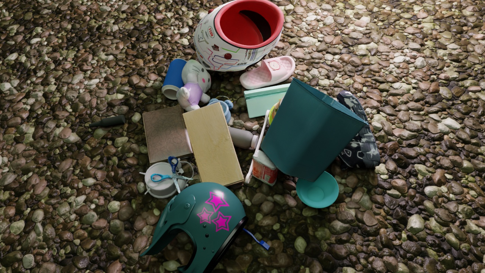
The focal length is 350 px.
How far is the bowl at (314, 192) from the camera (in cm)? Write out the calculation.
Edge pixels: (296, 189), (338, 189)
Actual size ≈ 12.6 cm
Size in pixels = 338 − 296 = 42 px
Depth = focal length × actual size ÷ size in pixels = 350 × 12.6 ÷ 42 = 105.0 cm
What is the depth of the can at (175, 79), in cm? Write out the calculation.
Edge pixels: (182, 58), (168, 98)
Actual size ≈ 15.5 cm
Size in pixels = √((182 − 168)² + (98 − 58)²) = 42 px
Depth = focal length × actual size ÷ size in pixels = 350 × 15.5 ÷ 42 = 129.2 cm
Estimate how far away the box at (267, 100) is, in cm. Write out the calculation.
Edge pixels: (243, 92), (290, 84)
Actual size ≈ 16.6 cm
Size in pixels = √((290 − 243)² + (92 − 84)²) = 48 px
Depth = focal length × actual size ÷ size in pixels = 350 × 16.6 ÷ 48 = 121.0 cm
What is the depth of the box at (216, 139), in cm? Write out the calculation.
Edge pixels: (203, 106), (226, 186)
Actual size ≈ 25.2 cm
Size in pixels = √((226 − 203)² + (186 − 106)²) = 83 px
Depth = focal length × actual size ÷ size in pixels = 350 × 25.2 ÷ 83 = 106.3 cm
